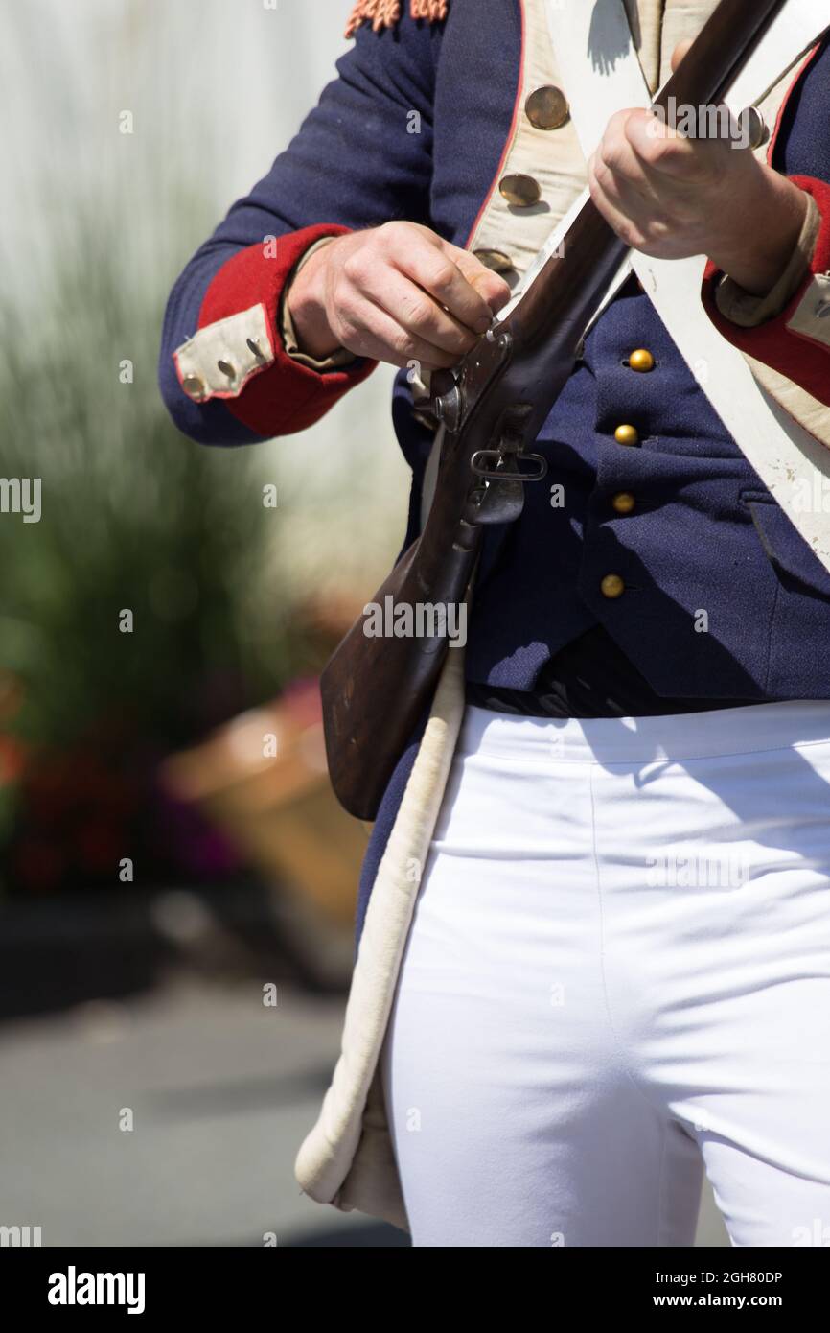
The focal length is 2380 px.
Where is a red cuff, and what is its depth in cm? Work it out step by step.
Pixel: (284, 375)
Endpoints: (257, 242), (294, 431)
Size in pixels = √((294 − 257)² + (431 − 242)²) = 193 px
Actual size ≈ 13.5 cm
Distance = focal length × actual size / size in pixels = 2380 × 13.5 / 193 = 166.5 cm
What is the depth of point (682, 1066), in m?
1.468
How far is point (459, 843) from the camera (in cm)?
156.8
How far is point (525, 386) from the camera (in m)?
1.460
